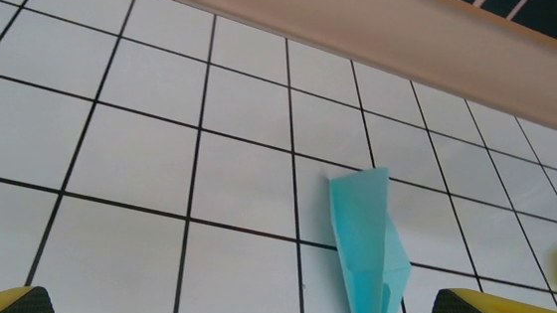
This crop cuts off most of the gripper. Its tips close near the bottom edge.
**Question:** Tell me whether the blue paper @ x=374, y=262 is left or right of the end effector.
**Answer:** Right.

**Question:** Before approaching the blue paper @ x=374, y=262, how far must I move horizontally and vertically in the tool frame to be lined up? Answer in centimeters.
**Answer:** 11.1 centimeters to the right; 14.5 centimeters down.

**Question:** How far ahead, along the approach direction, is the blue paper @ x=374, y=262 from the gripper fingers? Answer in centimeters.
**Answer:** 18.5 centimeters.

